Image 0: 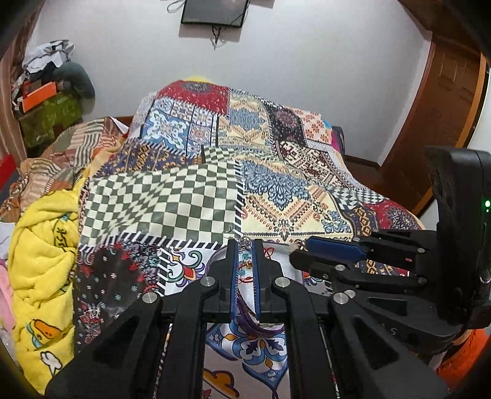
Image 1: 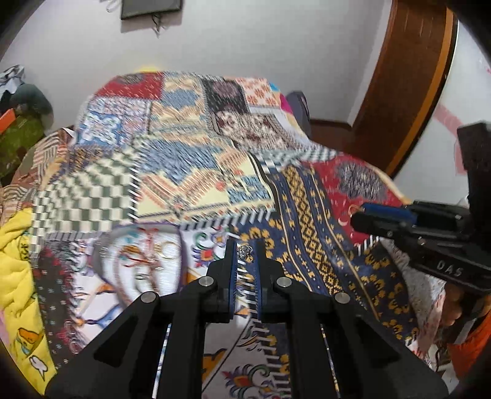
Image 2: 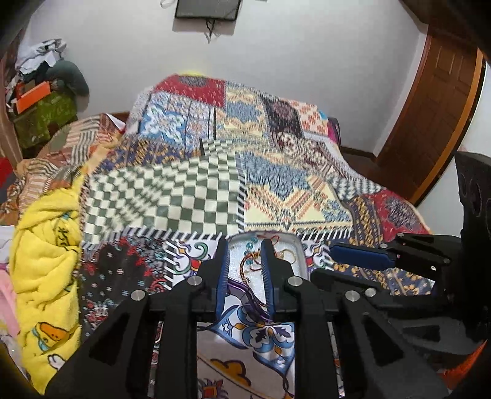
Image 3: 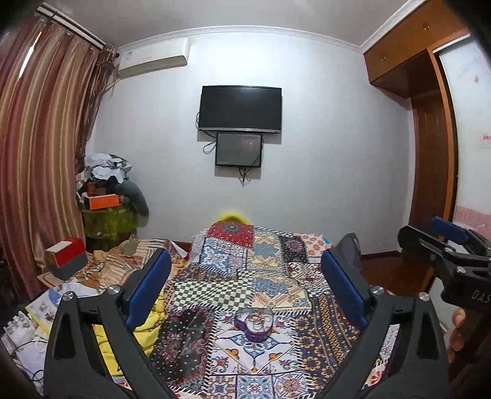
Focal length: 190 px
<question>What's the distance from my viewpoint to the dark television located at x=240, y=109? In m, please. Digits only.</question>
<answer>1.519</answer>
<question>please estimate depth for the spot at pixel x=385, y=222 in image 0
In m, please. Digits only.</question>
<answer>0.294</answer>
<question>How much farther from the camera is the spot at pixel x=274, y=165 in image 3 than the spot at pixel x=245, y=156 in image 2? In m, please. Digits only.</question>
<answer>1.351</answer>
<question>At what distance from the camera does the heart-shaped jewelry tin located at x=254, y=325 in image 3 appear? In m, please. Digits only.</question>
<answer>0.377</answer>
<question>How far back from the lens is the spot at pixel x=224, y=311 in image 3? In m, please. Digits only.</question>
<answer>0.441</answer>
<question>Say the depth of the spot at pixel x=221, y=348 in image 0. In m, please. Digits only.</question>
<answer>0.127</answer>
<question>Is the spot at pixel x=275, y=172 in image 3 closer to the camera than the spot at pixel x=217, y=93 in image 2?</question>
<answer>Nope.</answer>
